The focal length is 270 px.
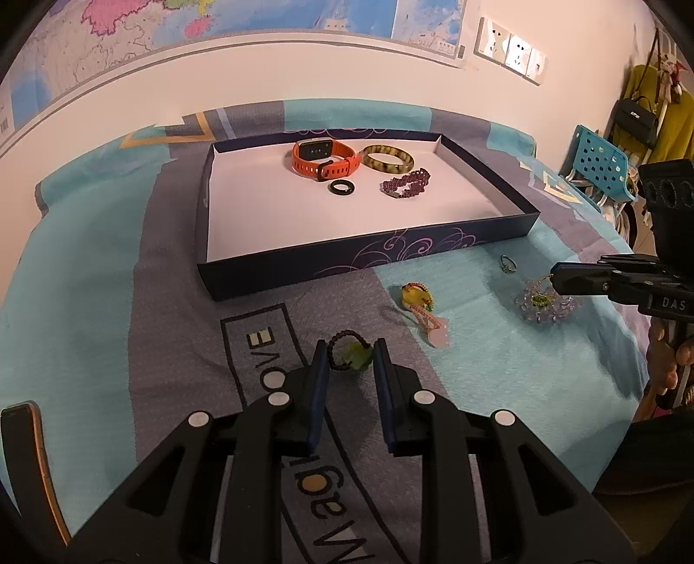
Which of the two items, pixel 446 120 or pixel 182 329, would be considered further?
pixel 446 120

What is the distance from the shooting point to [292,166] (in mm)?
247

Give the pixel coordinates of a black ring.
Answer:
(342, 188)

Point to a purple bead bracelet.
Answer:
(408, 183)

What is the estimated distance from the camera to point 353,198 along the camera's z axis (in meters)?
0.228

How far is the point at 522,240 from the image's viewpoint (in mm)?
230

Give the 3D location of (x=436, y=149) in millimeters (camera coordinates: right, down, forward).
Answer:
(124, -186, 332)

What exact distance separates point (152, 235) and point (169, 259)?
4.2 centimetres

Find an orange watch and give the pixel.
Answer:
(323, 159)

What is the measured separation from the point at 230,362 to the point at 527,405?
174mm

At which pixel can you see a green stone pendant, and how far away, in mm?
[358, 358], 128 mm

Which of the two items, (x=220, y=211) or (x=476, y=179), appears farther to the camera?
(x=476, y=179)

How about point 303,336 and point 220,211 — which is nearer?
point 303,336

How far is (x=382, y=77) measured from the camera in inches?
12.96

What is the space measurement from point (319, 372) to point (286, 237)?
117mm

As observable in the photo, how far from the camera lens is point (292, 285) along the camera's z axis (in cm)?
16.2

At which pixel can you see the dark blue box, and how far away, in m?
(365, 256), 0.167 m

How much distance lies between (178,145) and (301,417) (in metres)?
0.376

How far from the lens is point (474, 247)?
21.0 centimetres

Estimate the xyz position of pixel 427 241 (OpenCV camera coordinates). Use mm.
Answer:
(54, -27, 178)

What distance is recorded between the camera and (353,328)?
14.8 centimetres

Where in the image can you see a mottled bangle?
[387,157]

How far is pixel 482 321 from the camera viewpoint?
16.2 cm
